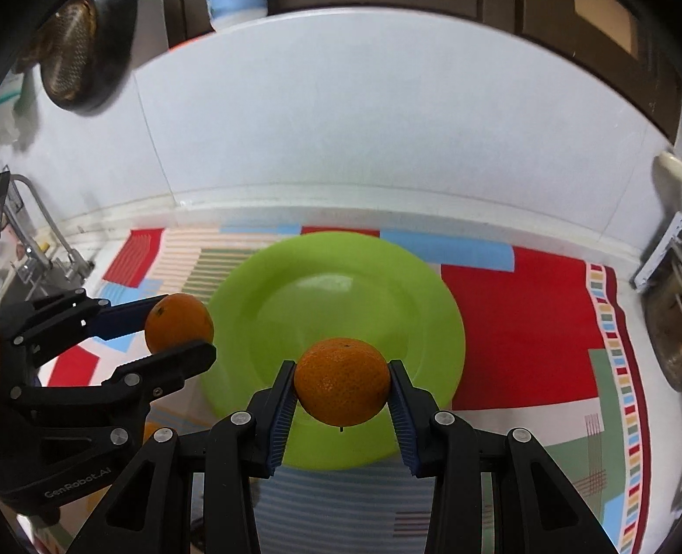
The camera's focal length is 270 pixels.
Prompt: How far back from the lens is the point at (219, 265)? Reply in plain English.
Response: About 11.1 inches.

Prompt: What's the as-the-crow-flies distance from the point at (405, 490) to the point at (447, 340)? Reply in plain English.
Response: 4.6 inches

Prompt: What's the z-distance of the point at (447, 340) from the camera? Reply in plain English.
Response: Approximately 7.6 inches.

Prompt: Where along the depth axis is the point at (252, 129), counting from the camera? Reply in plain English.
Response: About 9.2 inches.

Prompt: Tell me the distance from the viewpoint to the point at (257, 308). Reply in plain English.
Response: I'd estimate 9.2 inches.

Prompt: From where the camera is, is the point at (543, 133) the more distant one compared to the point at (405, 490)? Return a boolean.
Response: True

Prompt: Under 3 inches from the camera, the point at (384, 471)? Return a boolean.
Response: False

